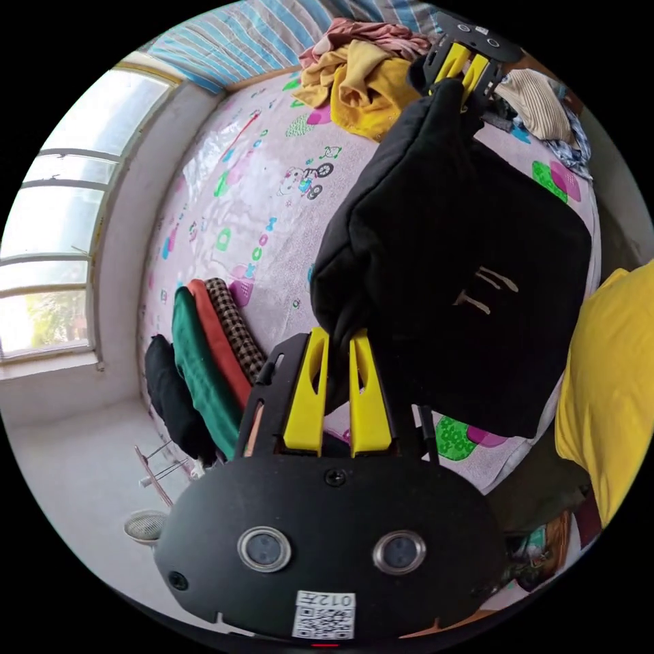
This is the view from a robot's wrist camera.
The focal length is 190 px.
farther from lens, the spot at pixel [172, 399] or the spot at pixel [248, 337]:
spot at pixel [172, 399]
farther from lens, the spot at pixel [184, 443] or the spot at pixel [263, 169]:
spot at pixel [184, 443]
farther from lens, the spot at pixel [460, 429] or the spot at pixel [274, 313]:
spot at pixel [274, 313]
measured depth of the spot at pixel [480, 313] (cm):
29.0
